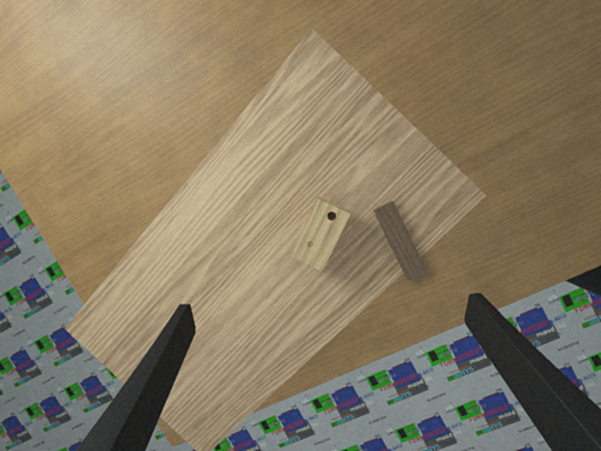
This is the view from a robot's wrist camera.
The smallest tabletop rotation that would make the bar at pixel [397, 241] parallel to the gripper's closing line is 66°.
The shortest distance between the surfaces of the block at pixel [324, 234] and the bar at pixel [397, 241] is 2.9 cm.
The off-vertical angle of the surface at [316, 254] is 90°.
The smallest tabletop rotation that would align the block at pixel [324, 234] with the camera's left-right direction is 66°.
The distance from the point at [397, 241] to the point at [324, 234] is 9.5 cm.
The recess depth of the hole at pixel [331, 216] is 1.8 cm.
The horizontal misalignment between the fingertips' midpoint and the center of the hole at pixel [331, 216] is 1.0 cm.
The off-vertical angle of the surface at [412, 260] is 90°.
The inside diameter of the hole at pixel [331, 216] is 1.1 cm.
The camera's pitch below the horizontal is 79°.
